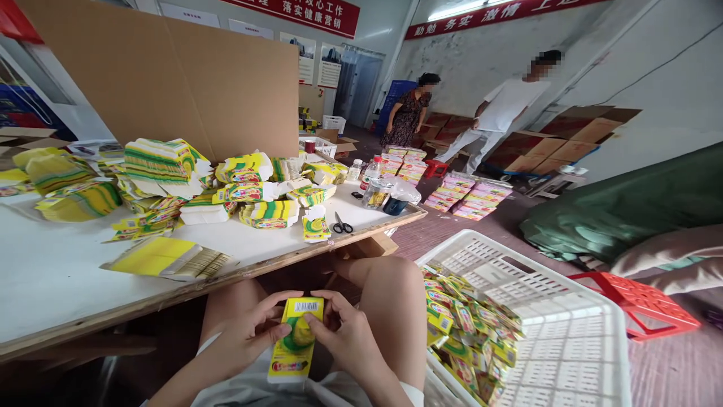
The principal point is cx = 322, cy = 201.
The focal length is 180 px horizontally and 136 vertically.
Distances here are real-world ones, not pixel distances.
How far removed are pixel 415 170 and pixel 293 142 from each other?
153.8cm

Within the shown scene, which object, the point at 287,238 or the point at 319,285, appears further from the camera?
the point at 319,285

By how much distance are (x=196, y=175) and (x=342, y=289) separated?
0.93 metres

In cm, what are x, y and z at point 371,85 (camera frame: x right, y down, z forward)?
(142.6, -447.3, 512.0)

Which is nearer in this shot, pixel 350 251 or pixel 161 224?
pixel 161 224

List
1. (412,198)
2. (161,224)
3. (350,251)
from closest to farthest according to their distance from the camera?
1. (161,224)
2. (412,198)
3. (350,251)

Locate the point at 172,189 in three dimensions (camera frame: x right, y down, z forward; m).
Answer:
(-0.419, -0.041, 0.490)

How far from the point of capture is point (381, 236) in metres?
0.60

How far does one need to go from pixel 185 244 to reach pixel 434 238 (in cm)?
170.4

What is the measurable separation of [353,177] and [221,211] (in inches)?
25.28

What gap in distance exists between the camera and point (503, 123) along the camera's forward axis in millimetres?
2154

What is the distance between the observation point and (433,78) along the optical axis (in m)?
1.90

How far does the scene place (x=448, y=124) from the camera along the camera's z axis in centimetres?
376.6

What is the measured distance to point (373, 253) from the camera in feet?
2.00

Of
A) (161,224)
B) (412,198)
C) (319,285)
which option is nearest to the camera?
(161,224)

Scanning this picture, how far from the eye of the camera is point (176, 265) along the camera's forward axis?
0.37 m

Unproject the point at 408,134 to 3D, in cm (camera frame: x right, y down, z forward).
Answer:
(127.9, -130.0, 261.3)

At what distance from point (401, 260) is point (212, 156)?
788mm

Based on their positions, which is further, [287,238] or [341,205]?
[341,205]

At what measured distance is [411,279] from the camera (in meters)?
0.34

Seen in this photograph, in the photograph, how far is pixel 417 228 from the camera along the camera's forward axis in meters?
1.60

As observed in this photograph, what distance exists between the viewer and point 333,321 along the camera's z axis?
0.28 m

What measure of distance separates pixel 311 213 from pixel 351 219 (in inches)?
6.03
